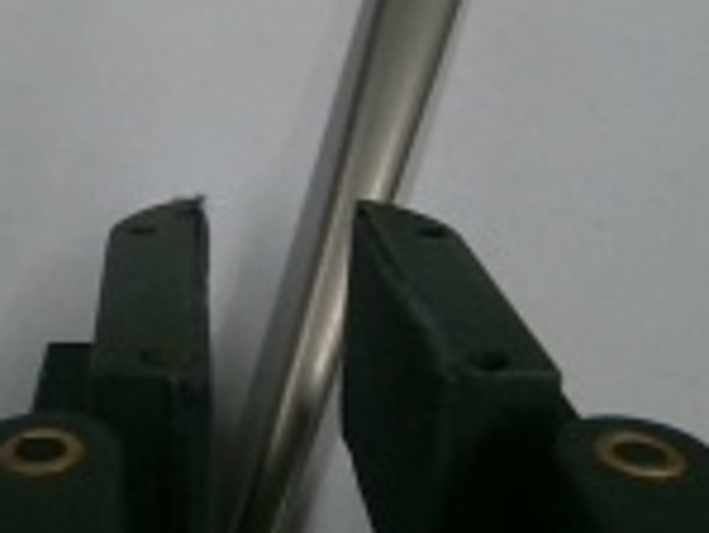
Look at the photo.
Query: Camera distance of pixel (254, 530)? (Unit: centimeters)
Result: 11.6 cm from the camera.
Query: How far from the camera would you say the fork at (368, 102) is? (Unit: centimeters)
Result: It's roughly 14.2 cm from the lens.
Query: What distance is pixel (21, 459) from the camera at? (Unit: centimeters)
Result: 6.8 cm or so.
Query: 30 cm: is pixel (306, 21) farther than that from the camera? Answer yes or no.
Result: No
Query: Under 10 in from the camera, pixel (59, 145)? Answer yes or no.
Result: Yes
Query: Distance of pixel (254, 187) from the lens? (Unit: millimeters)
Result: I'd say 133 mm.
